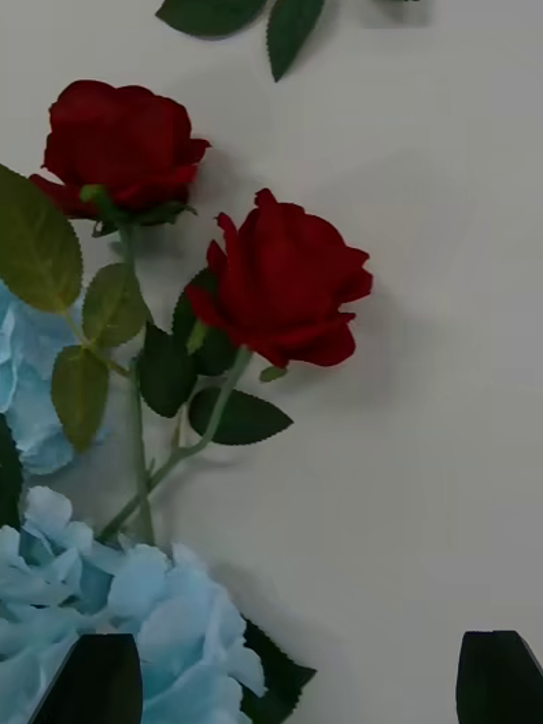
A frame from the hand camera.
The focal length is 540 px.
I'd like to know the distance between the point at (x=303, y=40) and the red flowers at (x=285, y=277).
0.160 m.
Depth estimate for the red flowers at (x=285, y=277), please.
0.220 m.
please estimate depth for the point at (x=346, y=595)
0.268 m.
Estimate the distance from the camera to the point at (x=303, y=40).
0.296 m.
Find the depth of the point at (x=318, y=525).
0.276 m.
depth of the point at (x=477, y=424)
0.254 m.
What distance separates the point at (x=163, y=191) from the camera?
0.275 m.
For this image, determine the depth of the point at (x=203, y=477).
0.301 m.
